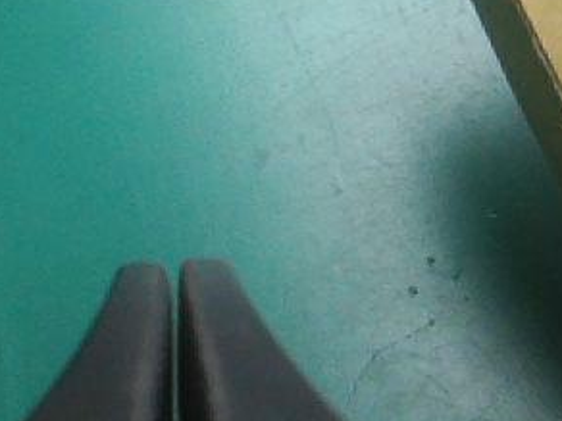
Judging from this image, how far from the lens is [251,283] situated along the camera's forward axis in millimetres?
372

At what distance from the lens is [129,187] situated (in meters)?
0.387

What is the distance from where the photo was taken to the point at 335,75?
0.391 meters

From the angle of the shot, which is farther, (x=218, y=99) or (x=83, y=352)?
(x=218, y=99)

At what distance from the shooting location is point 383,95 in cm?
38.7

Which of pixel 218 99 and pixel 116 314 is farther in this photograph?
pixel 218 99

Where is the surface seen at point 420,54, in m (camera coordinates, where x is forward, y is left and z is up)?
(0.390, -0.056, 0.063)

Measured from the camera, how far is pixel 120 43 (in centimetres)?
40.7

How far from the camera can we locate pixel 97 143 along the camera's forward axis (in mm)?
395

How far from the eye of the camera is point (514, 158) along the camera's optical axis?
375mm

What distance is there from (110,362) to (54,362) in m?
0.291

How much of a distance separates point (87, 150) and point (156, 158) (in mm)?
31

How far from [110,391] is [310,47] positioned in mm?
322

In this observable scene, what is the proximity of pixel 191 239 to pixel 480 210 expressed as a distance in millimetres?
110

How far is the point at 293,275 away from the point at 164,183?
64 millimetres

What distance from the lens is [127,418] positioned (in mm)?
83

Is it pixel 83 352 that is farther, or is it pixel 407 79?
pixel 407 79

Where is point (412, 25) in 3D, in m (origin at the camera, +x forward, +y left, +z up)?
(0.394, -0.054, 0.076)

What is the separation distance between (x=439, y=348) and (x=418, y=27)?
0.420ft

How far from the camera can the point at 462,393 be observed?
0.354 m

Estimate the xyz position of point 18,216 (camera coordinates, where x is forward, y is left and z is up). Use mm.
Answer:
(389, 108, -3)
